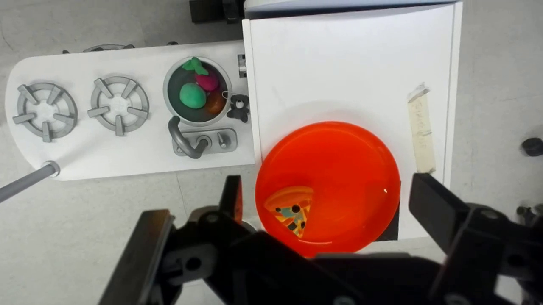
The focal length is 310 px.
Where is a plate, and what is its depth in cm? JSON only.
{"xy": [339, 169], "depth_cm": 40.1}
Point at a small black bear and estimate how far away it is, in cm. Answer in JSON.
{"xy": [238, 109], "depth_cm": 73.4}
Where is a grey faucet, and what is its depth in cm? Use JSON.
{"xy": [205, 142], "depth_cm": 74.8}
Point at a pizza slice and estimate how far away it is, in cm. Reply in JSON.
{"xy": [292, 209], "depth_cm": 40.1}
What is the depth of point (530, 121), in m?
1.280
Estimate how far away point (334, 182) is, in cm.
40.6
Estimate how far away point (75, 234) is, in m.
1.297
